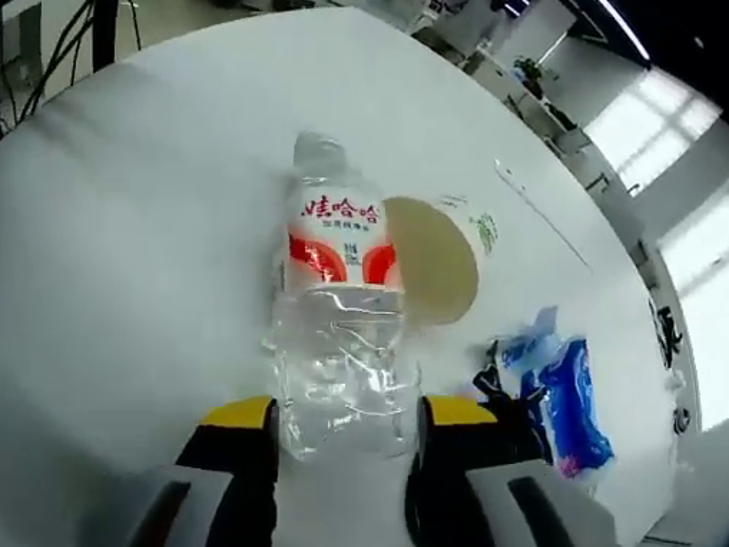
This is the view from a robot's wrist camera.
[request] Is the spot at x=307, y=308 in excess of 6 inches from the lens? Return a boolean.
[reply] False
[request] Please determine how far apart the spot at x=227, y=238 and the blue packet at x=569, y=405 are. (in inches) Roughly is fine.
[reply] 11
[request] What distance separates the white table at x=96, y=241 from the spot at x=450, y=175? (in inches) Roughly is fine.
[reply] 13
